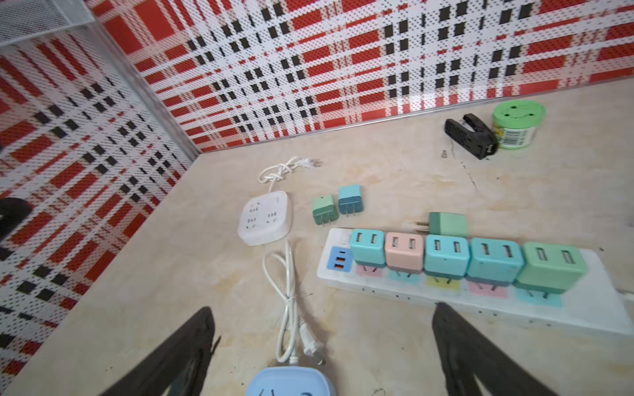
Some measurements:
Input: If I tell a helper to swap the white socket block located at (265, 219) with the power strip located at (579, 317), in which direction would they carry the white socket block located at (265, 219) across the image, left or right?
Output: right
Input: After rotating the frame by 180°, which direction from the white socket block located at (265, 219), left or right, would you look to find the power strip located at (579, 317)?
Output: left
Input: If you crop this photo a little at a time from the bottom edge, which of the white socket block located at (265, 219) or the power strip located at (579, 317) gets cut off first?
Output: the power strip
